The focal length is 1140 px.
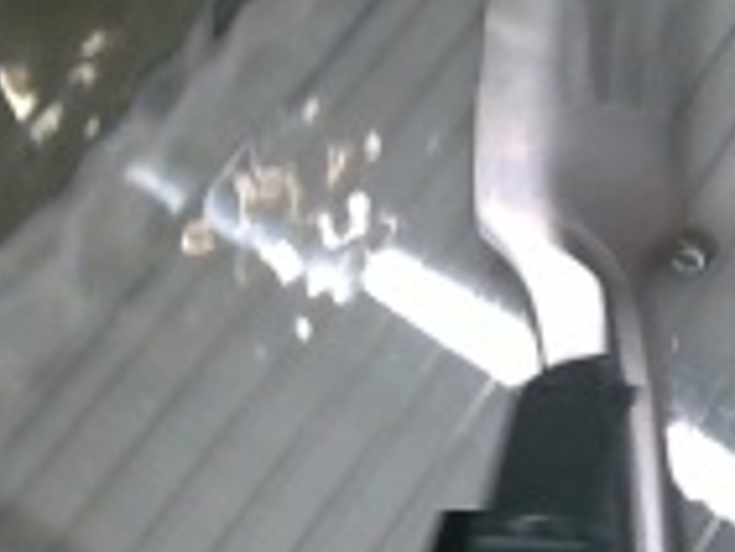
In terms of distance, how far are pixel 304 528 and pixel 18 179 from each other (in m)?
0.075

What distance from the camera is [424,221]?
191mm

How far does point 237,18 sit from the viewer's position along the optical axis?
0.687 feet

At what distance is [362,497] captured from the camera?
0.174 m

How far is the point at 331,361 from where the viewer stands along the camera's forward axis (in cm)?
18.4

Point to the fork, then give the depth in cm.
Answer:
(560, 174), 18.8 cm

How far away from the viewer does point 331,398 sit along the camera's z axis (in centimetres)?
18.2

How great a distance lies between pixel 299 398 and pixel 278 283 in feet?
0.066

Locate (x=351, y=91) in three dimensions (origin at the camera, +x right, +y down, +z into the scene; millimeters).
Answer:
(-2, -32, 204)

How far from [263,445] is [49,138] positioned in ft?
0.207

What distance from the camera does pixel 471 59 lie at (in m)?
0.203

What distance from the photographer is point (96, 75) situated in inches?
7.98

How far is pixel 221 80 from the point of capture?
0.205 metres

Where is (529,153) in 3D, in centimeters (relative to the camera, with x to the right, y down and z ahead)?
(2.7, -2.1, 19.1)

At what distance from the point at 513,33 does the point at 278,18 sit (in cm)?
4.1
